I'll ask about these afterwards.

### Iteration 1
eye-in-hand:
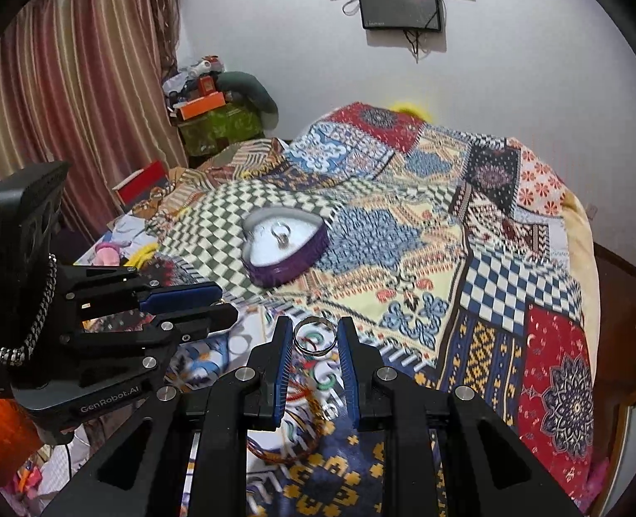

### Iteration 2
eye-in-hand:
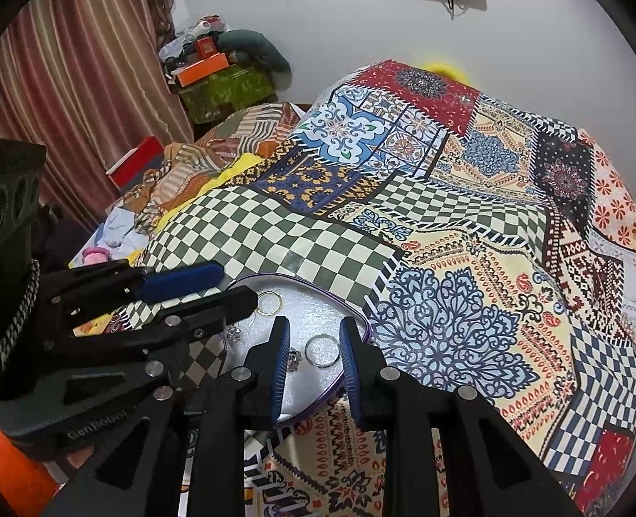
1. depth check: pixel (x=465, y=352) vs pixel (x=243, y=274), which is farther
pixel (x=243, y=274)
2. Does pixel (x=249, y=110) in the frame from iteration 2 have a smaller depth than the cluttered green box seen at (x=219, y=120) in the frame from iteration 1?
yes
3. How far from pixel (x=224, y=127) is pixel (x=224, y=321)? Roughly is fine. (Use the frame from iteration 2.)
around 1.04 metres
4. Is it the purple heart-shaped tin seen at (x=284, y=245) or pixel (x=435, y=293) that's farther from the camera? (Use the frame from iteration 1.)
the purple heart-shaped tin seen at (x=284, y=245)
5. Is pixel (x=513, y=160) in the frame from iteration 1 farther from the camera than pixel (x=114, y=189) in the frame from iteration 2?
no
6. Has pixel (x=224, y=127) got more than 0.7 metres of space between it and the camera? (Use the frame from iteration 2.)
yes
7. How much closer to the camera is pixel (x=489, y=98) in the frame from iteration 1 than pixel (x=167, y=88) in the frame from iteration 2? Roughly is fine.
0.30 metres
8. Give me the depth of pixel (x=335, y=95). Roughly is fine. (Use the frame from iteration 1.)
around 1.31 metres
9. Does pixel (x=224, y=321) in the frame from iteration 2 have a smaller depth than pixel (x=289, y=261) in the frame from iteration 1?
yes
